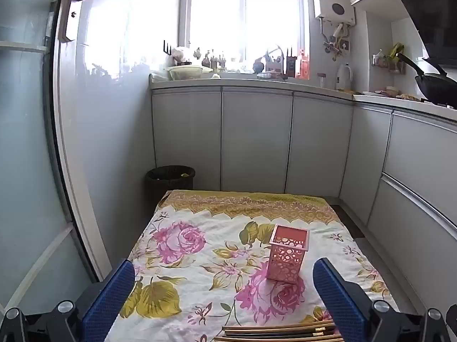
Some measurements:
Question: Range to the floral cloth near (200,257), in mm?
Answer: 517 millimetres or so.

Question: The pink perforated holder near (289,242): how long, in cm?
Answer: 11.9 centimetres, roughly.

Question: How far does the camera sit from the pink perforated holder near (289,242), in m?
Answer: 0.443 metres, roughly.

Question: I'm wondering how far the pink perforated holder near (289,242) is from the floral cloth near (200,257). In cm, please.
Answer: Approximately 21.4 centimetres.

